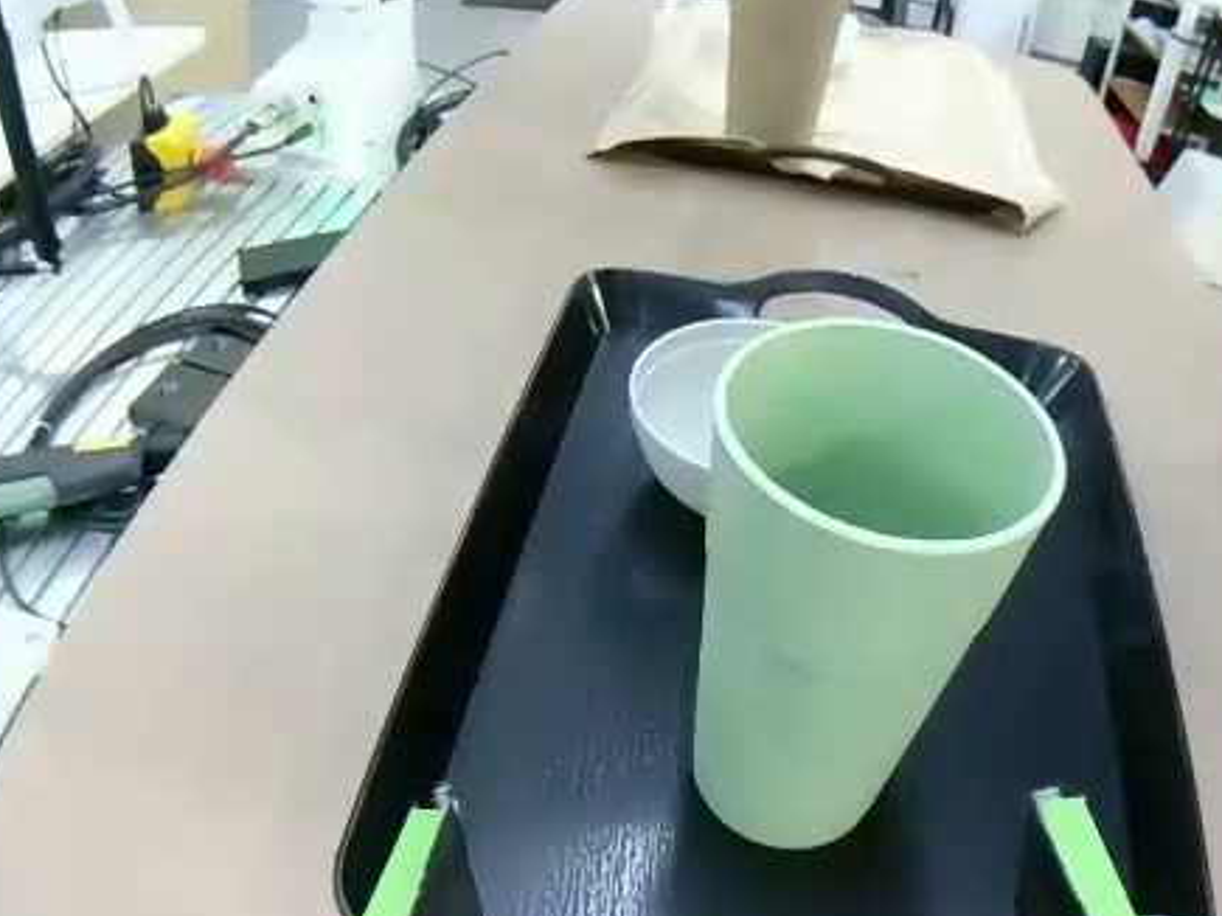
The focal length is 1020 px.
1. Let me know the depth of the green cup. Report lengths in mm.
Seen from the camera, the green cup lies at a depth of 219 mm.
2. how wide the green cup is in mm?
The estimated width of the green cup is 74 mm.
